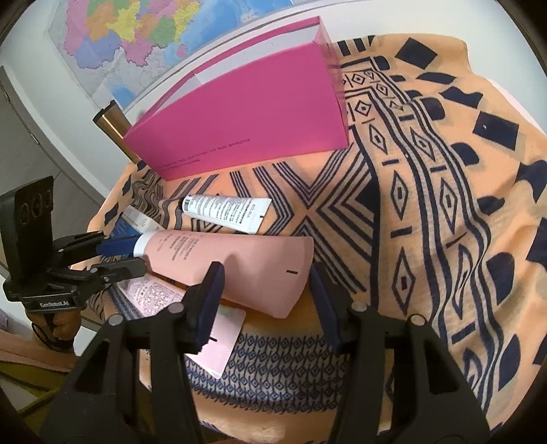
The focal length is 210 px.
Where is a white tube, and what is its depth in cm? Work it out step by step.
Location: (226, 211)
Edge pixels: (225, 227), (227, 196)
Apparent size = √((227 - 225)² + (227 - 196)²) = 31 px
Real size ≈ 2.9 cm
Distance from the camera = focal length × real size / apparent size = 210 × 2.9 / 31 = 19.6 cm
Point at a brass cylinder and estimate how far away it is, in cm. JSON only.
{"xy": [112, 126], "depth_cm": 40.9}
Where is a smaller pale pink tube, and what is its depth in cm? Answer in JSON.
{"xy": [150, 295], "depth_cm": 14.6}
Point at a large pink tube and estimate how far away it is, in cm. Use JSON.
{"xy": [232, 264], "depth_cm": 13.0}
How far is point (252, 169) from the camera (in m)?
0.227
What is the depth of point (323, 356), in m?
0.092
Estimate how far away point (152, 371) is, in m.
0.043
